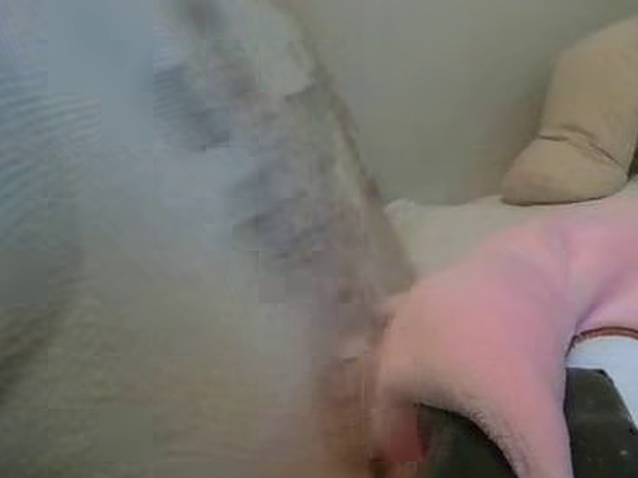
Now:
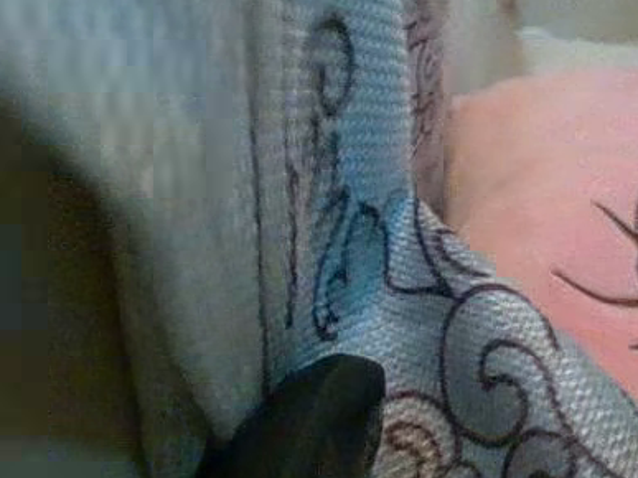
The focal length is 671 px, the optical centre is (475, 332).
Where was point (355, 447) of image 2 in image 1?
on the gripper
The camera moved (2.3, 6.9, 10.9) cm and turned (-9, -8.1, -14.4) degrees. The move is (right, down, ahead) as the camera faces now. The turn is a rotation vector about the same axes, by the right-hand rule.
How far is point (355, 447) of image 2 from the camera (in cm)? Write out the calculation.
In image 1: it moves with the camera, so can't triangulate
Depth by eye ≈ 9.0 cm
